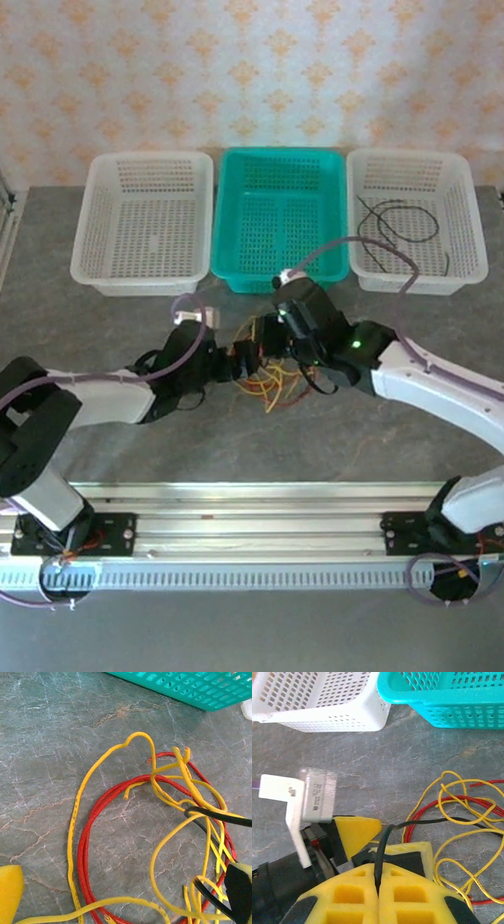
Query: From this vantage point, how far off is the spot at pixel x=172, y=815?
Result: 7.0 inches
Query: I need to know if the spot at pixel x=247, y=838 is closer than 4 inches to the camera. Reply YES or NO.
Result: NO
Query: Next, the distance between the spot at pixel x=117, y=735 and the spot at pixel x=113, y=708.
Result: 1.0 inches
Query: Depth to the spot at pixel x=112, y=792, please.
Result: 5.9 inches
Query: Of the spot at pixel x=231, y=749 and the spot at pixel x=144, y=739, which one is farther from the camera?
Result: The spot at pixel x=231, y=749
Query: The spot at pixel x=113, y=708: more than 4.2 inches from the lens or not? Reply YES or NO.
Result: YES
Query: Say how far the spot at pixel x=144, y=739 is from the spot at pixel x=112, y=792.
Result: 2.6 inches
